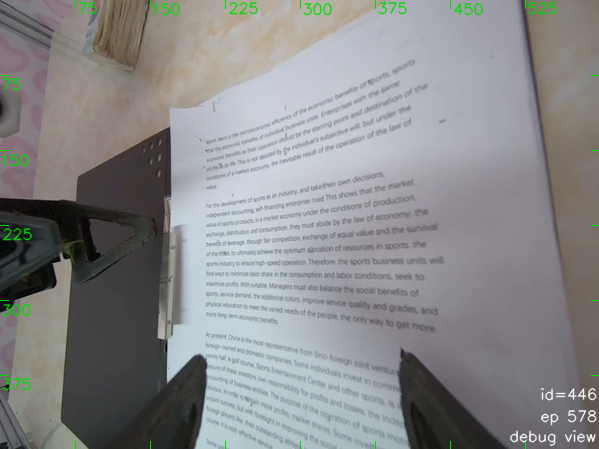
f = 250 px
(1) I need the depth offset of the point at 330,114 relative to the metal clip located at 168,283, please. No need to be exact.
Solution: -7cm
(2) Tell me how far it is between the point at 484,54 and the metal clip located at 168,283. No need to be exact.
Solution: 24cm
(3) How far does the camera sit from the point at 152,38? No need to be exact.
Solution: 28cm
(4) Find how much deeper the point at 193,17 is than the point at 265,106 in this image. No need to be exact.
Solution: 6cm
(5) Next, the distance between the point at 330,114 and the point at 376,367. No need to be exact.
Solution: 13cm
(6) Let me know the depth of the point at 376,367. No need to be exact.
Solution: 12cm
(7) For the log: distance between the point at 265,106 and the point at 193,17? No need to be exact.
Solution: 14cm
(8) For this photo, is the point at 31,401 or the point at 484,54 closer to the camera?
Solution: the point at 484,54
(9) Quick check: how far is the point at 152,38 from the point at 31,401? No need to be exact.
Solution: 55cm
